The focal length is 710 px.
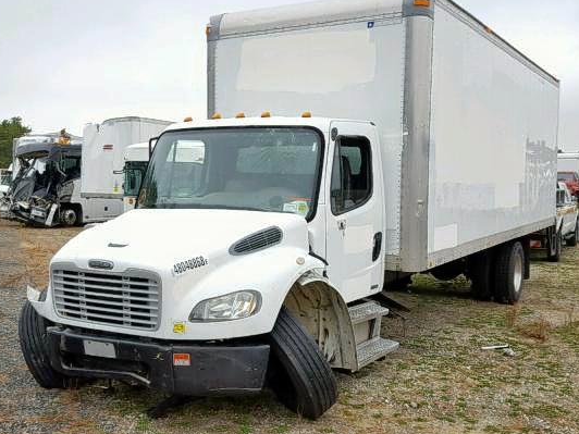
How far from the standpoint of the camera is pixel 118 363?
201 inches

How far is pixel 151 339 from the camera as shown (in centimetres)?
498

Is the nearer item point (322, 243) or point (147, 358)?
point (147, 358)

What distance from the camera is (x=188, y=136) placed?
6.44 m

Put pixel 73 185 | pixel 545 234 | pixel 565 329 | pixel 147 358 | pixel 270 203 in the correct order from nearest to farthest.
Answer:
pixel 147 358, pixel 270 203, pixel 565 329, pixel 545 234, pixel 73 185

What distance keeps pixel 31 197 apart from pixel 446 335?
61.1 feet

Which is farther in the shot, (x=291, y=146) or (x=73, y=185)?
(x=73, y=185)

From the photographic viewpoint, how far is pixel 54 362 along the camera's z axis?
5.37 m

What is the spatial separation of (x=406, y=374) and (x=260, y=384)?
7.70ft

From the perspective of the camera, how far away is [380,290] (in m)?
6.97

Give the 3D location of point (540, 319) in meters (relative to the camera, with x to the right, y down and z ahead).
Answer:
(3.42, 1.40, 9.79)

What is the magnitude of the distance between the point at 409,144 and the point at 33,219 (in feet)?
64.6

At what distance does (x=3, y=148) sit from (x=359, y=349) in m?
74.1

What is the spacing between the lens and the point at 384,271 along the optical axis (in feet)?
23.2

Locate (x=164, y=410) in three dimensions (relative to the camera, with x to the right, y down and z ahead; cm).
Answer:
(-95, 147, 542)

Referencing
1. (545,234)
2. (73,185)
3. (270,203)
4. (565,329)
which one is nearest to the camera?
(270,203)

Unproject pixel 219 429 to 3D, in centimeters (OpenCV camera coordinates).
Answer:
(-52, 156, 524)

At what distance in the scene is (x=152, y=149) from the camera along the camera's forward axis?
6685 mm

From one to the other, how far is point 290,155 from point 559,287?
28.5 ft

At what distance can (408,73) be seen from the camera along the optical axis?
6.83 meters

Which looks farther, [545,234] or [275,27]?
[545,234]

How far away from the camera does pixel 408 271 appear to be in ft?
22.9

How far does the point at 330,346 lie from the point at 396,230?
1527 millimetres
